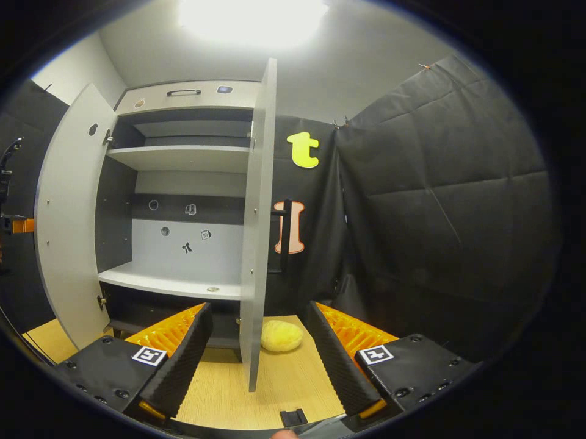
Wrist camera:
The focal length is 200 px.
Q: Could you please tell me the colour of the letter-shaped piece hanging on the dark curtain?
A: Bright yellow
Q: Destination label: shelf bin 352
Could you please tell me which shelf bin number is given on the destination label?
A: Shelf bin 352
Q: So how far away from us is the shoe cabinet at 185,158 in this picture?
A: 187 mm
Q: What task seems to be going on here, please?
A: A gripper seems to be working at an open cabinet, perhaps handling its doors or putting something inside.
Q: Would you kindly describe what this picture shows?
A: A wide-angle view past two black and orange gripper fingers shows an open, mostly empty cabinet on a wooden surface, with dark curtains around it and a soft-looking yellow object nearby.
